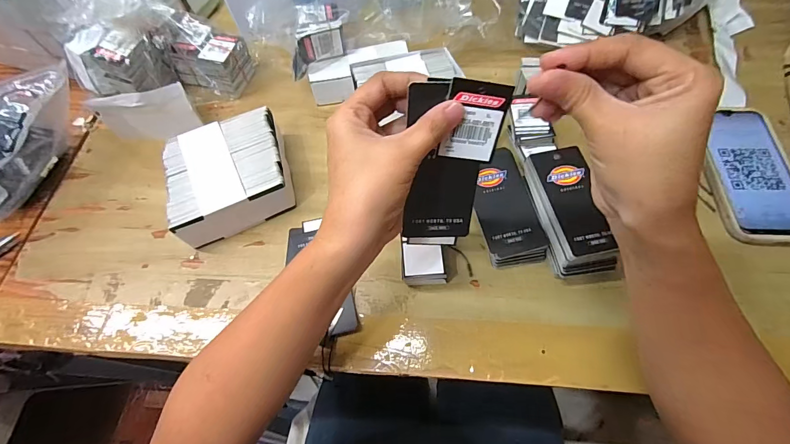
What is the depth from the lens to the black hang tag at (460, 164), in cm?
24.4
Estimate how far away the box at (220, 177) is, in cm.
38.7
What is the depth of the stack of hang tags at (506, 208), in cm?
37.3
